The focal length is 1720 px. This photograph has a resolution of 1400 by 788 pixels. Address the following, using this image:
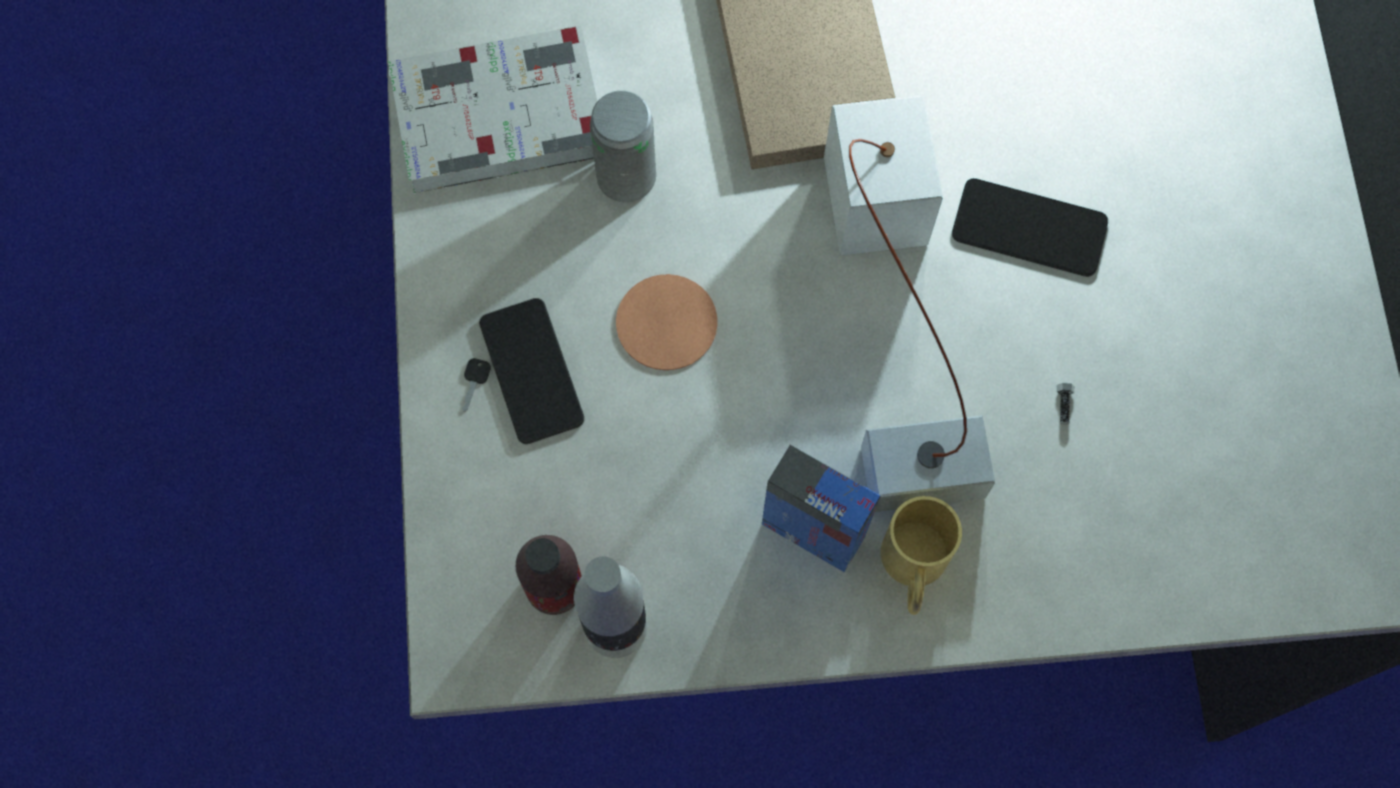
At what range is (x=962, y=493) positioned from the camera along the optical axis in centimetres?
163.7

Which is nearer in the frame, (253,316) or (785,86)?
(785,86)

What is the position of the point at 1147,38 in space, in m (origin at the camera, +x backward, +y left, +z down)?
(-1.830, -0.477, -0.379)

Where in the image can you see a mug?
(921, 541)

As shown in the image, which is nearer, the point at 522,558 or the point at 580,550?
the point at 522,558

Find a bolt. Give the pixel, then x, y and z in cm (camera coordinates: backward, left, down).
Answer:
[1065, 401], at (-168.8, -35.9, 0.7)

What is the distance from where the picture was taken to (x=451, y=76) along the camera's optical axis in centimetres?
178.0

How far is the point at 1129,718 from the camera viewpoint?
2.44 m

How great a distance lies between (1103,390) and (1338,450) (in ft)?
0.77

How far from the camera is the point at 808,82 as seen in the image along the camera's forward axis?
1.78 meters

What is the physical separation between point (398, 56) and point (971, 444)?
2.404 feet

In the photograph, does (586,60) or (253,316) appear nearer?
(586,60)

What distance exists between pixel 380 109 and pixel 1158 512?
5.094 feet

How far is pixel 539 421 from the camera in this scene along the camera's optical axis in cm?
168.6

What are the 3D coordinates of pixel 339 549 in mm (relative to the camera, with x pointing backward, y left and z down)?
(-2521, 529, 228)

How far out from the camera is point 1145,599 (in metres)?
1.64

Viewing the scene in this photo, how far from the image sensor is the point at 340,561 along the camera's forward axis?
251.5 cm

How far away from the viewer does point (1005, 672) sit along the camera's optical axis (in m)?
2.46

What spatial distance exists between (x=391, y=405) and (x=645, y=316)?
0.96 m
